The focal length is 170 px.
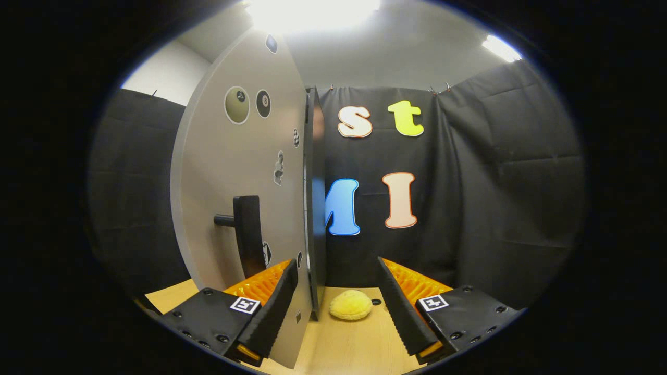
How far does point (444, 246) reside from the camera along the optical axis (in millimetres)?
710

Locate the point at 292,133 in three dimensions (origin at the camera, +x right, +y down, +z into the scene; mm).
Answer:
(-101, -155, 347)

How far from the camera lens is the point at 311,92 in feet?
1.376

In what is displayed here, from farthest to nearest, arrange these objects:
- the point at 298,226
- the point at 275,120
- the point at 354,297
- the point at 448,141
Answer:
the point at 448,141
the point at 354,297
the point at 298,226
the point at 275,120

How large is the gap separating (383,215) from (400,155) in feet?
1.145

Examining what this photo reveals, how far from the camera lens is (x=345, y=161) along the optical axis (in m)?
0.802

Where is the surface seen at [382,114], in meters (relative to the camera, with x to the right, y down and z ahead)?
(0.240, -0.490, 0.805)

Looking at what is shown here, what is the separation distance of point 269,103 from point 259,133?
0.074m

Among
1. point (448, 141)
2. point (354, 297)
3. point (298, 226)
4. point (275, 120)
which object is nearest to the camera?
point (275, 120)

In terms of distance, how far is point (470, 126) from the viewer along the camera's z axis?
58.7cm

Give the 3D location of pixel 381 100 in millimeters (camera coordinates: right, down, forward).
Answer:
(246, -608, 809)

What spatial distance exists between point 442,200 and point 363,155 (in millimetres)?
473

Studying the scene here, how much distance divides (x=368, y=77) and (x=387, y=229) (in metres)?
1.254

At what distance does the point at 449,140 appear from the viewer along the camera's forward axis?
2.388 ft

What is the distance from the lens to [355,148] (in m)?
0.804

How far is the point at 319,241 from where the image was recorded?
0.517 metres

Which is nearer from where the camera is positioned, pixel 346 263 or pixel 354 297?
pixel 354 297

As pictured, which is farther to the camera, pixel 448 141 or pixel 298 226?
pixel 448 141

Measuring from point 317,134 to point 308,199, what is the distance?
0.244 m

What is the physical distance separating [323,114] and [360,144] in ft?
0.909

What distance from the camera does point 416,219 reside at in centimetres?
76.6

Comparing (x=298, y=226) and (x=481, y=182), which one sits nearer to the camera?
(x=298, y=226)

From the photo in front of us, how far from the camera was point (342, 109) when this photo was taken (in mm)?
818
